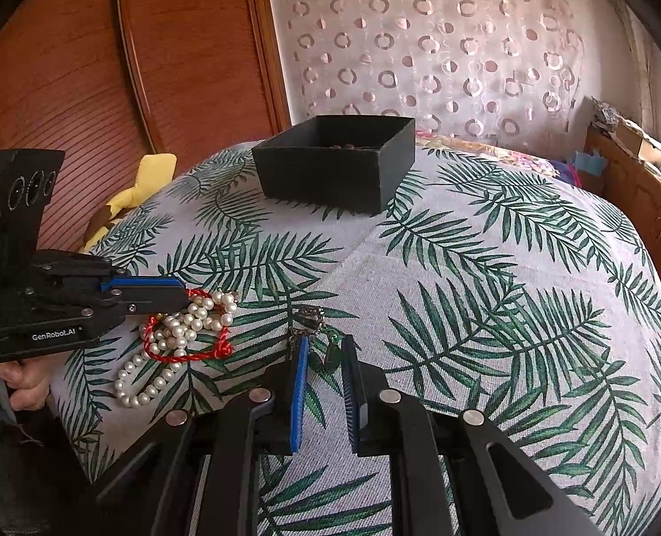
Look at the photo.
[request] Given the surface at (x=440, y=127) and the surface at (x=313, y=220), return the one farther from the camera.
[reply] It would be the surface at (x=440, y=127).
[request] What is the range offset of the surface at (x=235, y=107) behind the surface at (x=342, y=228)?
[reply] Around 81.0 centimeters deeper.
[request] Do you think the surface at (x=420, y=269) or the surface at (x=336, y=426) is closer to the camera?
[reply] Should be the surface at (x=336, y=426).
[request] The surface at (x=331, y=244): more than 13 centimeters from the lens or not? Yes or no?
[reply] Yes.
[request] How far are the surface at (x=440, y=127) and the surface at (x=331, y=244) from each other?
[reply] Close to 203.2 centimeters.
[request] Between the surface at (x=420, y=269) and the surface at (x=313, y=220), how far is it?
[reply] roughly 10.2 centimeters
